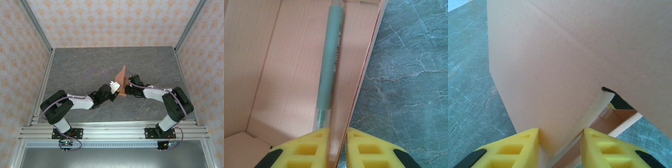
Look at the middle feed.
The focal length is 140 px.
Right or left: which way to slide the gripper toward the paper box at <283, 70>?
Hmm, left.
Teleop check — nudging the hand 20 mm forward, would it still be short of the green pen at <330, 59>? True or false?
true
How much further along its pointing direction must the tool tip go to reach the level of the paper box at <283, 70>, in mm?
Around 48 mm forward.
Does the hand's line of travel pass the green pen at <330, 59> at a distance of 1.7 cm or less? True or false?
false
